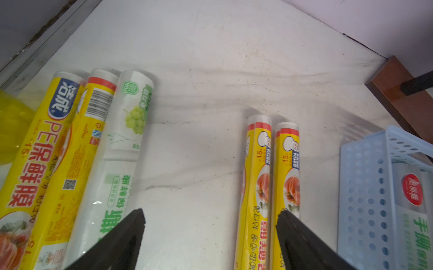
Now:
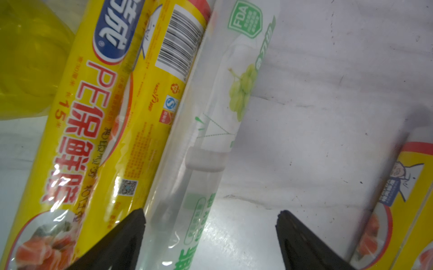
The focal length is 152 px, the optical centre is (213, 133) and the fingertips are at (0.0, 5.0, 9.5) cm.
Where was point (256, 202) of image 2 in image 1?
[169, 186]
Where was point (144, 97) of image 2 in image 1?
[78, 132]
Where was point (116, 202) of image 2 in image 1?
[61, 195]
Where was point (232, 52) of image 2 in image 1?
[124, 102]
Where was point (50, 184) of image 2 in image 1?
[15, 193]
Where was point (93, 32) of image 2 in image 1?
[48, 106]
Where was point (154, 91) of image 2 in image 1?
[85, 127]
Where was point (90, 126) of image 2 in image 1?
[44, 154]
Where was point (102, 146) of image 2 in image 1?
[52, 167]
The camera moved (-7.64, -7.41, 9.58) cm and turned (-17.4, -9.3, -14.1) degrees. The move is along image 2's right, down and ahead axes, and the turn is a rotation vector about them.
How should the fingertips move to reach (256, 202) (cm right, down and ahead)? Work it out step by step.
In image 1: (169, 186)
Lens distortion: small
With the camera's turn undone = (169, 186) rotated by (17.4, 9.3, 14.1) degrees = (191, 129)
Disparity in y = 129 - 202 = -73 px
Pixels from centre = 129 - 133 = -4 px
Depth = (focal length * move down - pixels from centre * move ahead) / disparity = (152 * (-7.41) - (-4) * 9.58) / (-73) = (-1126.32 - (-38.32)) / (-73) = -1088 / (-73) = 14.9 cm
Right of the camera ~ 4.2 cm
Down from the camera ~ 6.4 cm
Offset = (right, down, depth) - fingertips = (4.2, 6.4, 14.9) - (0.0, 5.0, 9.5) = (4.2, 1.4, 5.4) cm
If I closed now, would that point be between the fingertips? no
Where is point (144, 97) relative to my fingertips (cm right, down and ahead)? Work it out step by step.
In image 1: (78, 132)
Lens distortion: small
With the camera's turn undone = (78, 132) rotated by (17.4, 9.3, 14.1) degrees = (118, 58)
Disparity in y = 58 - 97 = -39 px
Pixels from centre = 58 - 133 = -75 px
Depth = (focal length * move down - pixels from centre * move ahead) / disparity = (152 * (-7.41) - (-75) * 9.58) / (-39) = (-1126.32 - (-718.5)) / (-39) = -407.82 / (-39) = 10.5 cm
Right of the camera ~ -4.8 cm
Down from the camera ~ -2.3 cm
Offset = (right, down, depth) - fingertips = (-4.8, -2.3, 10.5) - (0.0, 5.0, 9.5) = (-4.8, -7.3, 1.0) cm
If I closed now, would that point be between the fingertips? no
